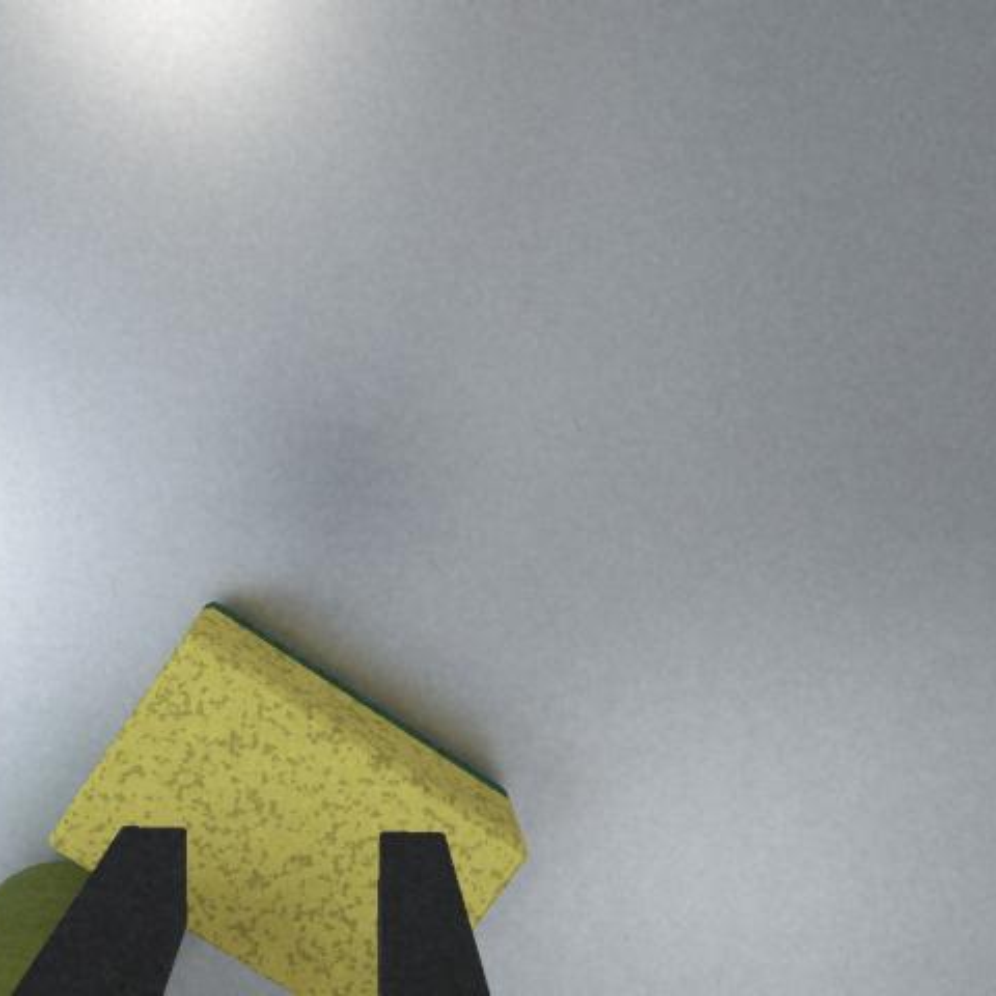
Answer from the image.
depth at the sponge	9.3 inches.
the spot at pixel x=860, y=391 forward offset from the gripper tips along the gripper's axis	5.8 inches.
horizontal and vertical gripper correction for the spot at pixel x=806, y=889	5.9 inches right, 3.7 inches down.
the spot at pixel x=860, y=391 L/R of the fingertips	Right.
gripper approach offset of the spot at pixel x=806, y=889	5.8 inches.
